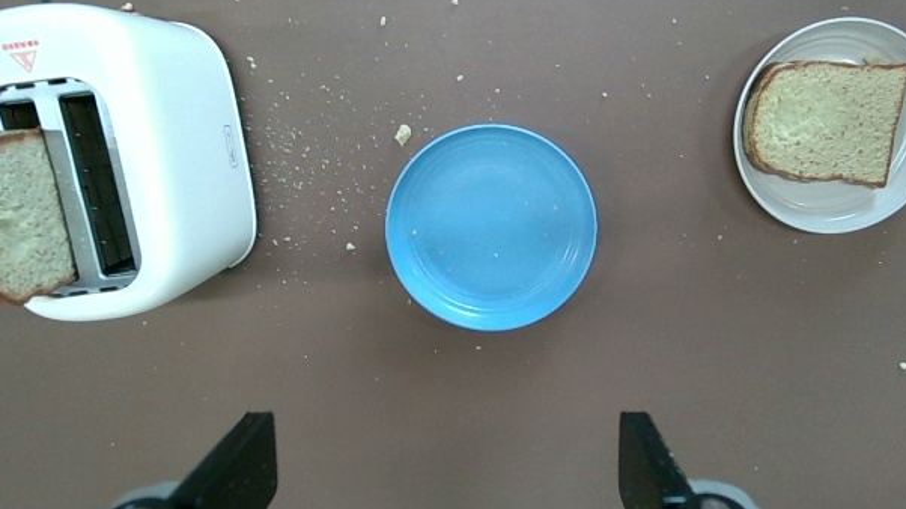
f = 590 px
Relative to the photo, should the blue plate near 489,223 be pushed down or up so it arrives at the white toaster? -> up
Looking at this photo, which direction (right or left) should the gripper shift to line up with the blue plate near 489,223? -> right
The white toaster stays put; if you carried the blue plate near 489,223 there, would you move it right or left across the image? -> left
